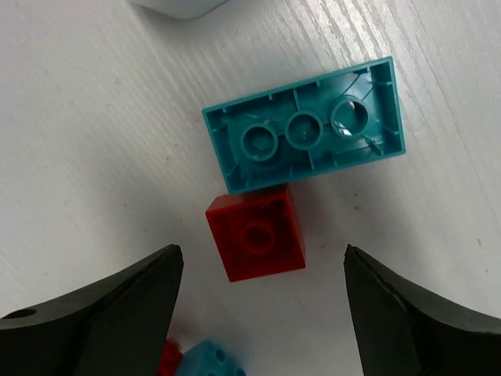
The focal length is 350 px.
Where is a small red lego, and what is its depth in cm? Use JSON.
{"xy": [254, 224], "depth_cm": 13.1}
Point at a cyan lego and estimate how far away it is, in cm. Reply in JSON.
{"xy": [330, 122], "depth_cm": 11.6}
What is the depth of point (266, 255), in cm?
13.6
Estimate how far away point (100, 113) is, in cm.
14.0
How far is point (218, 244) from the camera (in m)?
0.134
